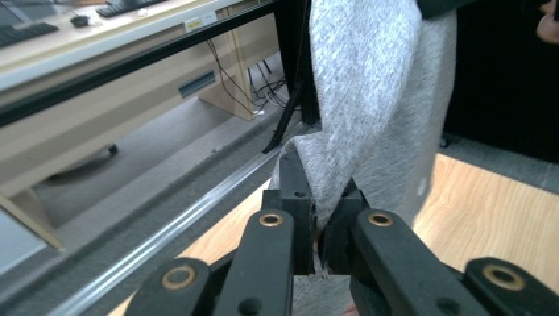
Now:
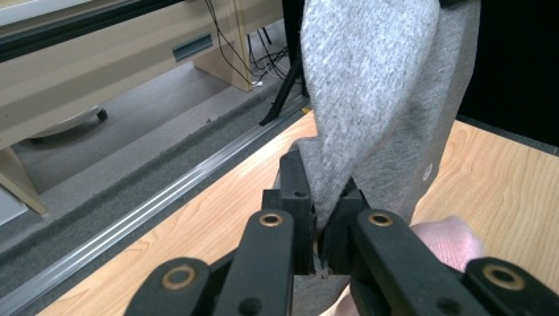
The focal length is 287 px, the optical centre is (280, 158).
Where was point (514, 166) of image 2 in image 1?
[487, 194]
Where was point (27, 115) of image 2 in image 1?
[47, 156]
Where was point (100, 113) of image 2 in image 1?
[112, 148]
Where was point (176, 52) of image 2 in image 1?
[181, 89]
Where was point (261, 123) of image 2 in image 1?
[264, 151]
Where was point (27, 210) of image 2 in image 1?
[44, 245]
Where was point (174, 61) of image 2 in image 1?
[180, 97]
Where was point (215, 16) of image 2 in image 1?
[216, 54]
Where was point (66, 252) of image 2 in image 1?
[82, 285]
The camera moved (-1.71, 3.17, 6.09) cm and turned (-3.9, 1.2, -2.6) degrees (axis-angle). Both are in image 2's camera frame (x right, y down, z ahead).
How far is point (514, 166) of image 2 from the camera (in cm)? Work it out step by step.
Same point in image 1: (487, 194)
Lens distortion: small
Without the rotation = (487, 194) rotated by (3.9, -1.2, 2.6) degrees = (475, 183)
Shift in x = 475 - 514 = -39 px
Pixels from centre = 475 - 280 = 195 px
Depth = (focal length · move right - pixels from centre · move ahead) / shift = (287 · (-1.71) - 195 · 6.09) / (-39) = (-490.77 - 1187.55) / (-39) = -1678.32 / (-39) = 43.0 cm
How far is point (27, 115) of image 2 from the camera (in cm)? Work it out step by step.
Same point in image 1: (47, 156)
Lens distortion: small
Without the rotation = (47, 156) rotated by (3.9, -1.2, 2.6) degrees = (37, 125)
Shift in x = 37 - 27 = 10 px
Pixels from centre = 37 - 280 = -243 px
Depth = (focal length · move right - pixels from centre · move ahead) / shift = (287 · (-1.71) - (-243) · 6.09) / 10 = (-490.77 - (-1479.87)) / 10 = 989.1 / 10 = 98.9 cm
